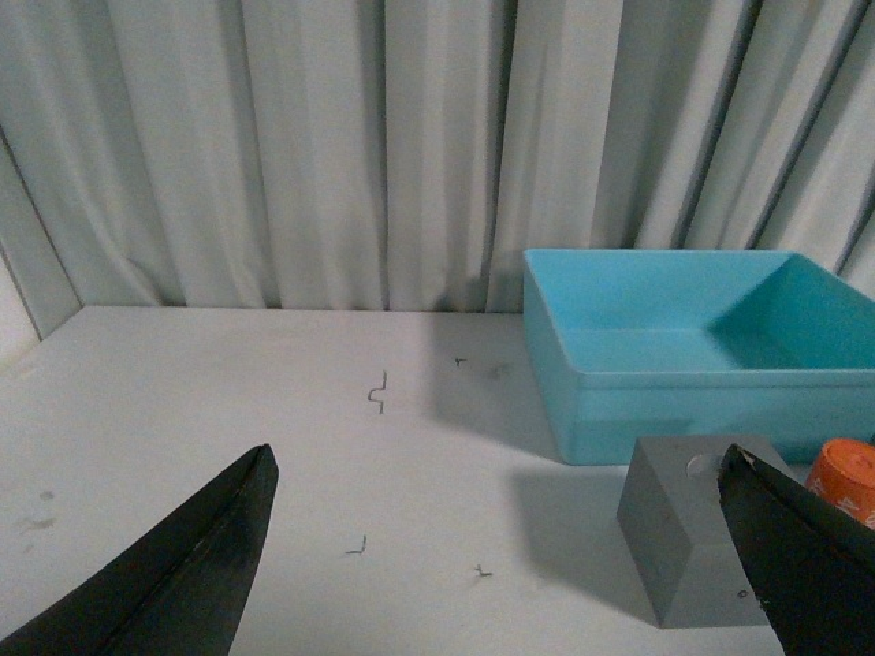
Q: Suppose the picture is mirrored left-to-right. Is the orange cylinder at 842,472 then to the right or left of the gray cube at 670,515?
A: left
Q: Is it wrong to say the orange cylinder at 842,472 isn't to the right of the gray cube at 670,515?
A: yes
